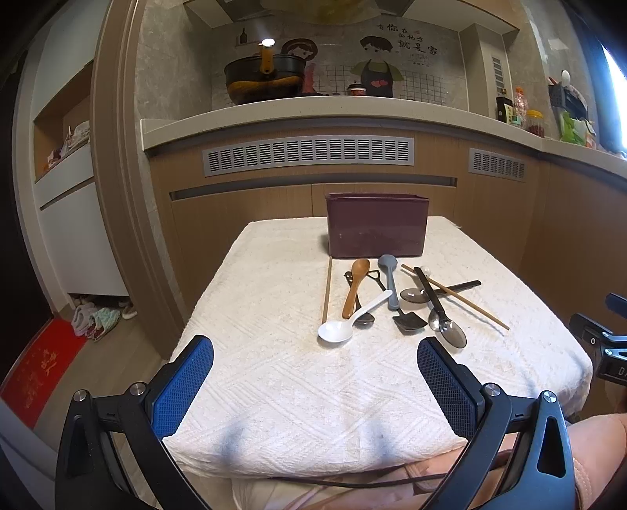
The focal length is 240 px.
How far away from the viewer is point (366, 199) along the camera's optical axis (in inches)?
14.76

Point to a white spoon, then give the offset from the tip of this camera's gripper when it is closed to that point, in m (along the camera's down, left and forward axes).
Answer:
(345, 324), offset (0.033, -0.036, 0.140)

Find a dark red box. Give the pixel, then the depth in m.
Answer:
(377, 224), 0.395 m

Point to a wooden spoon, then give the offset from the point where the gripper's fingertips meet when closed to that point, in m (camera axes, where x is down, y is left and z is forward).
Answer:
(356, 285), offset (-0.007, -0.060, 0.212)

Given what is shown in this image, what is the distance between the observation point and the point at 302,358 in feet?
0.778

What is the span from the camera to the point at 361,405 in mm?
183

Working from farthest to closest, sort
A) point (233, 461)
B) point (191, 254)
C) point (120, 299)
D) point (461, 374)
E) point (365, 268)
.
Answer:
1. point (120, 299)
2. point (191, 254)
3. point (365, 268)
4. point (233, 461)
5. point (461, 374)

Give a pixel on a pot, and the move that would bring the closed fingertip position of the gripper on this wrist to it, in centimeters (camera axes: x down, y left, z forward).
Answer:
[265,77], offset (-64.8, 16.0, 46.6)

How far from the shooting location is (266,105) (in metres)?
0.505

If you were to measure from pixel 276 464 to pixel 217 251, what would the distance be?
2.227ft

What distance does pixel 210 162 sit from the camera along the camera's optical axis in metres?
0.595

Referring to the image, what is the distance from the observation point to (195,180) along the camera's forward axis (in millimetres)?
617

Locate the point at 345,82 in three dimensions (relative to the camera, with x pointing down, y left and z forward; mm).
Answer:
(-889, -151, 919)

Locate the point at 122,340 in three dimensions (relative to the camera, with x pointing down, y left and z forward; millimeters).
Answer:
(383, 981, 901)

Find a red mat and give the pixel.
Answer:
(43, 365)

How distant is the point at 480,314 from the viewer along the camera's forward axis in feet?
0.874

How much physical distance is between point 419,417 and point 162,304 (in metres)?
0.793

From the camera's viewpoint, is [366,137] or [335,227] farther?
[366,137]

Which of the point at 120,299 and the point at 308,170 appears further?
the point at 120,299

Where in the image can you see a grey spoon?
[389, 279]

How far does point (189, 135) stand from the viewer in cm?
53.3

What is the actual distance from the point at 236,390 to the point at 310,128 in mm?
600

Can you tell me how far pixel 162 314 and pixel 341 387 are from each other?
733mm
